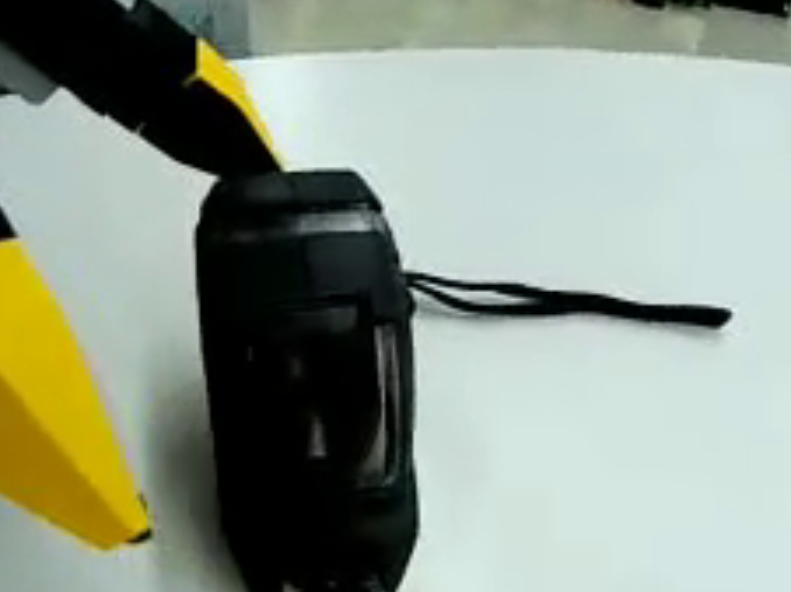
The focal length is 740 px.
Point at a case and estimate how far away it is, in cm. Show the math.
Pixel: (302, 397)
Edges: (212, 421), (414, 408)
Span in pixels = sqrt((414 - 212)**2 + (421 - 408)**2) = 202 px
Real span ~ 4.3 cm
Distance from the camera = focal length * real span / span in pixels = 740 * 4.3 / 202 = 15.8 cm
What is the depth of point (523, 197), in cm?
33.6
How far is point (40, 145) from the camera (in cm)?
38.8
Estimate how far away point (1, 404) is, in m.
0.089
